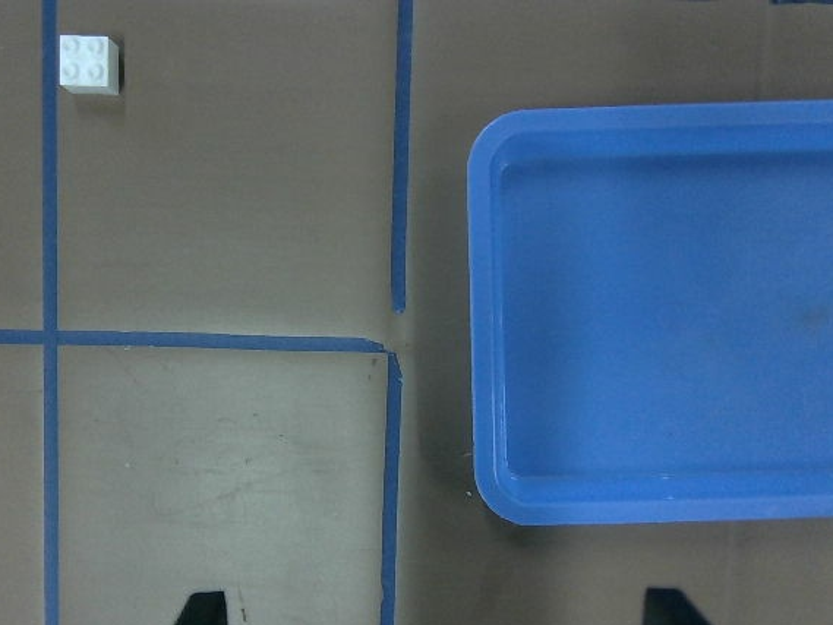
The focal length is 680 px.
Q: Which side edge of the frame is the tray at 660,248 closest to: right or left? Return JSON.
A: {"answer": "right"}
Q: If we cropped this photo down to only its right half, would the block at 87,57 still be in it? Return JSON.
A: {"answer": "no"}
